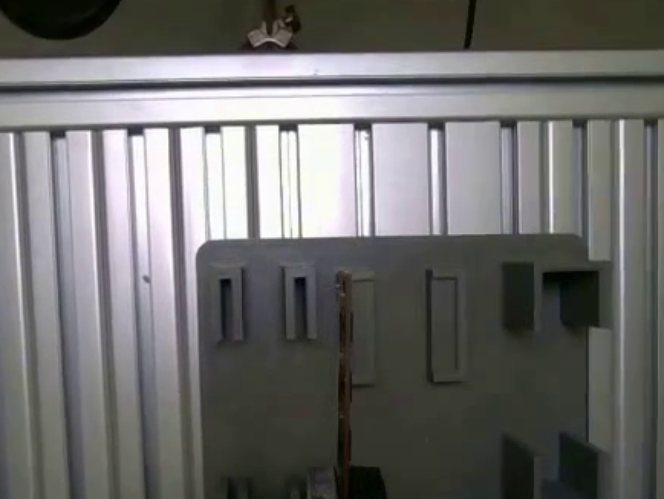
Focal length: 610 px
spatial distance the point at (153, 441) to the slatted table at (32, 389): 6.9 cm
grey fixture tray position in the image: (413, 435)
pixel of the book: no book in view
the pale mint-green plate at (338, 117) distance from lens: pale mint-green plate not visible
